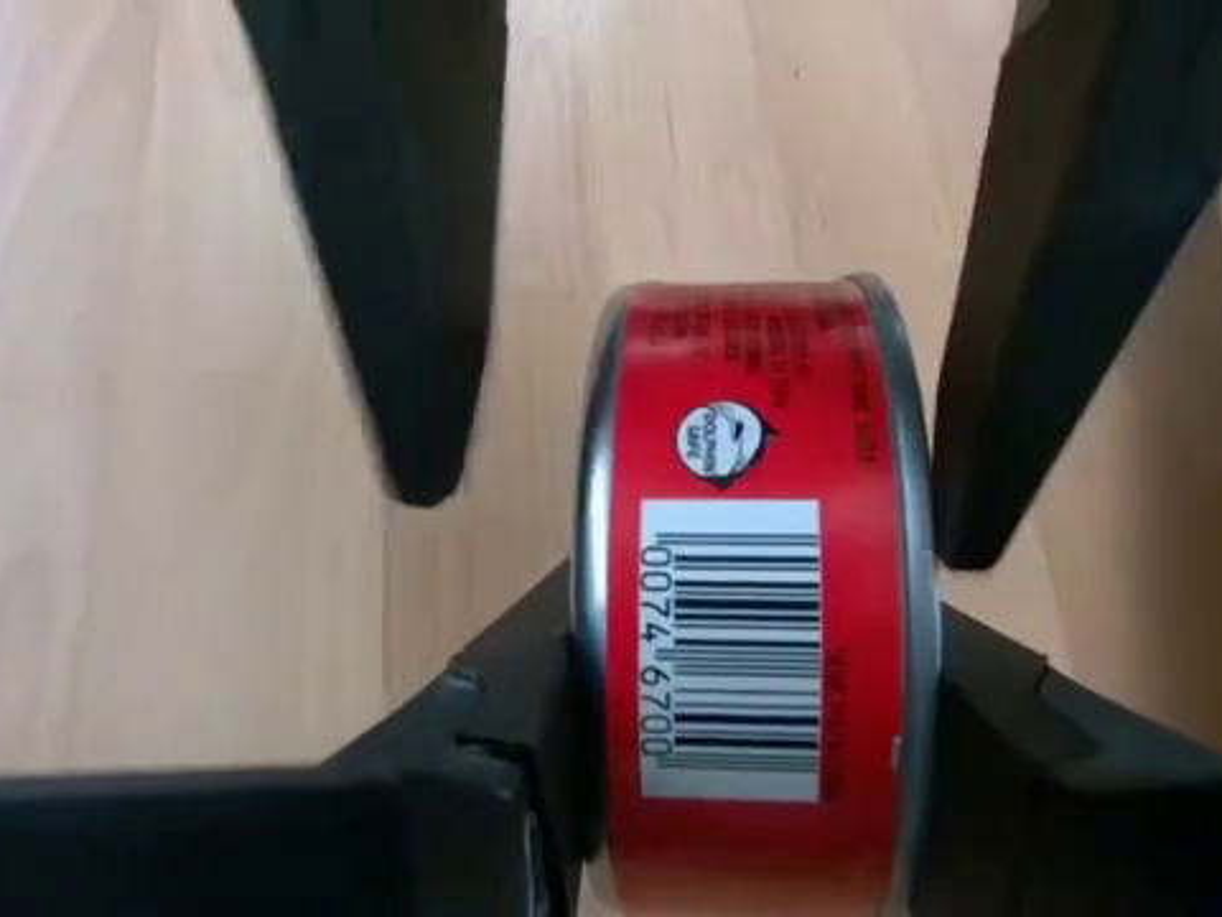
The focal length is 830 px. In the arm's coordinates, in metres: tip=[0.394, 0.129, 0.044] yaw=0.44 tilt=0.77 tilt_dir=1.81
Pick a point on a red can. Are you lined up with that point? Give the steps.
Red can: pixel (754, 607)
Going straight down, the gripper lands at: (729, 596)
Offset right in the image ≈ -0.008 m, after correcting for the viewing angle (in raw pixels, the point is right of the landing spot)
Offset up in the image ≈ -0.008 m
Image right, in the arm's axes = (cos(yaw), sin(yaw)) = (cos(0.44), sin(0.44)) = (0.905, 0.426)
Image up, in the arm's axes = (-sin(yaw), cos(yaw)) = (-0.426, 0.905)
Move = offset right · image right + offset up · image up = -0.008 · (0.905, 0.426) + (-0.008) · (-0.426, 0.905) = (-0.004, -0.011) m
New position = tip + move = (0.394, 0.129) + (-0.004, -0.011) = (0.390, 0.118) m
Distance to move = √((-0.004)² + (-0.011)²) = 0.012 m
Lined up (within 0.02 m)? 0.012 < 0.02, so yes
